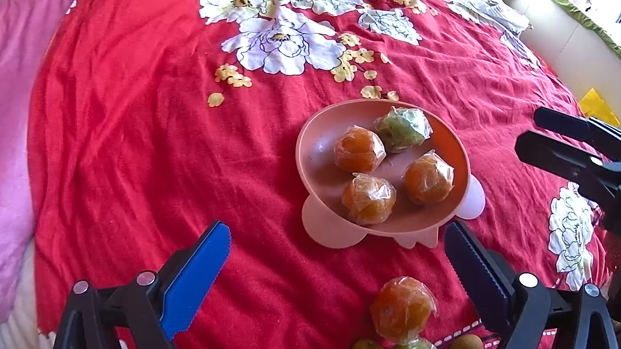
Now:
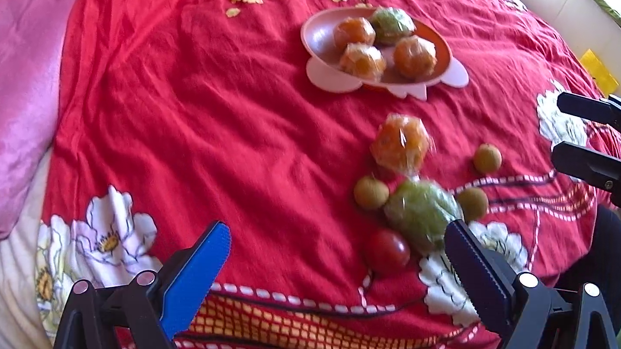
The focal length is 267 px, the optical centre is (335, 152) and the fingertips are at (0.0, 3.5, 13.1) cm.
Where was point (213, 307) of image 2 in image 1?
out of view
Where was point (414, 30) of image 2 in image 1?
[430, 137]
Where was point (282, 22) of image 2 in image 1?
[273, 122]
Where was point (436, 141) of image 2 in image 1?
[440, 287]
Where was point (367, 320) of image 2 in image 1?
out of view
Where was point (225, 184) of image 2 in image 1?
out of view
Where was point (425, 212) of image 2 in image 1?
out of view
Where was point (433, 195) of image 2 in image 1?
out of view
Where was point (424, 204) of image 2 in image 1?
out of view
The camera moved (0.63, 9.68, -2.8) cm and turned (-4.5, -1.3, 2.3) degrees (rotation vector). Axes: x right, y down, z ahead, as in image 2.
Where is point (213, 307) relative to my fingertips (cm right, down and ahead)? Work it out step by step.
In image 1: out of view, so can't triangulate
Depth ≈ 12.1 cm
Right of the camera ≈ -6.9 cm
Down from the camera ≈ 8.8 cm
From the fingertips = (right, down, depth) - fingertips = (-6.9, 8.8, 12.1) - (0.0, 3.5, 13.1) = (-6.9, 5.3, -1.0) cm
Between the fingers? no
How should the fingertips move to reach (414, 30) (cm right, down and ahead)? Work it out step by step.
In image 1: (430, 137)
Lens distortion: too large to triangulate
Depth ≈ 27.6 cm
Right of the camera ≈ 9.1 cm
Down from the camera ≈ -14.0 cm
From the fingertips = (right, down, depth) - fingertips = (9.1, -14.0, 27.6) - (0.0, 3.5, 13.1) = (9.1, -17.5, 14.5) cm
Between the fingers? no
